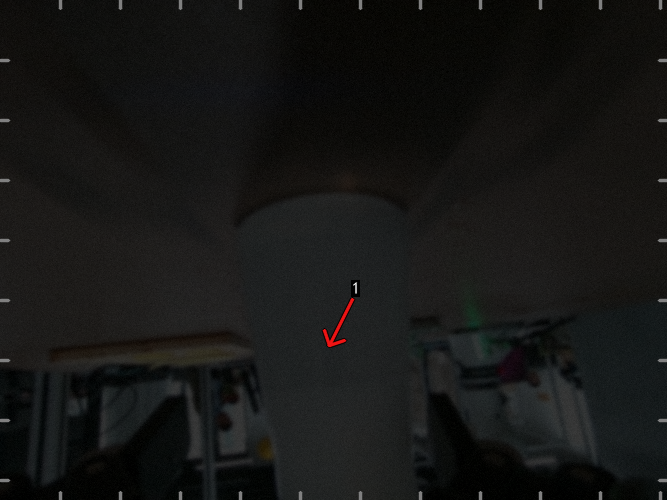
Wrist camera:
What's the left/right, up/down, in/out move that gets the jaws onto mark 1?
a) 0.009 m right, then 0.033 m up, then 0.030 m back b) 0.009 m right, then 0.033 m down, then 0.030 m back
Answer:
a)
